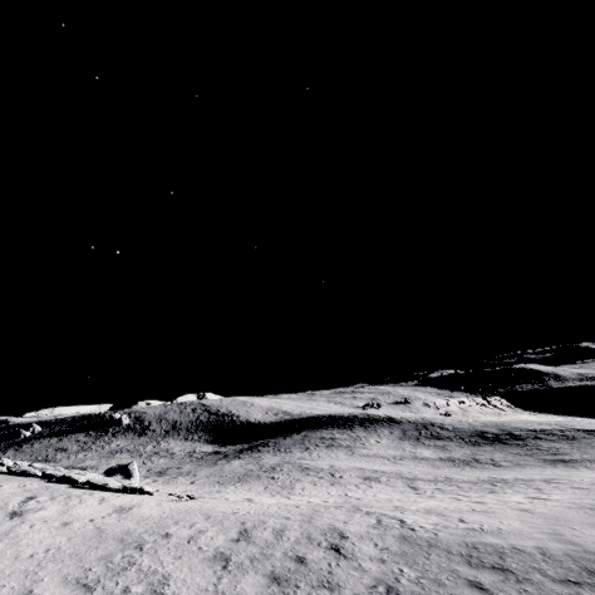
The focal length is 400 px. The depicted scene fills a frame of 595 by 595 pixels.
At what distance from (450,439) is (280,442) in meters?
28.5

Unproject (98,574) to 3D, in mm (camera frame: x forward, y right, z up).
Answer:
(8445, -4494, -6360)

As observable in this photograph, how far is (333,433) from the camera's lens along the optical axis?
7025 centimetres

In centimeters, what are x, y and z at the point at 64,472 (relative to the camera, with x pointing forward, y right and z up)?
(2005, -1208, -937)

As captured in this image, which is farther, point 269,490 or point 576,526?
point 269,490

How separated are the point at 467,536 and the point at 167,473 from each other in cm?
4529

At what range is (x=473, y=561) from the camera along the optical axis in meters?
9.12

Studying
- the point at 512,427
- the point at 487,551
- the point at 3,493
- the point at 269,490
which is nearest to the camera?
the point at 487,551

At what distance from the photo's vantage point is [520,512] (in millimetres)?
13908

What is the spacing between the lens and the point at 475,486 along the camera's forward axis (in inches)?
1082

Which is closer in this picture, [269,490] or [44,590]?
[44,590]

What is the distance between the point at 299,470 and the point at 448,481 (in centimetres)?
1490

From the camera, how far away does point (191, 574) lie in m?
8.59

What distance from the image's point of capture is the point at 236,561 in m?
9.40

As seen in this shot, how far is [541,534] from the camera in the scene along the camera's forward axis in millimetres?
10906

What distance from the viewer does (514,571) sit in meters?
8.56

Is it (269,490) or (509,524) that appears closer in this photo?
(509,524)

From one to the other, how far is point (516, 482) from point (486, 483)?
6.76 ft

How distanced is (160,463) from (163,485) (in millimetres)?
34640

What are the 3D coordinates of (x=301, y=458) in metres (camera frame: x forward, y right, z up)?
(49.11, 0.59, -21.26)

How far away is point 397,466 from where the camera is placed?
4383 centimetres

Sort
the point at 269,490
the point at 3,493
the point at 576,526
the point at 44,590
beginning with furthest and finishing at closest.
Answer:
the point at 269,490 → the point at 3,493 → the point at 576,526 → the point at 44,590

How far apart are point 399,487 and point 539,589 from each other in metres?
22.8
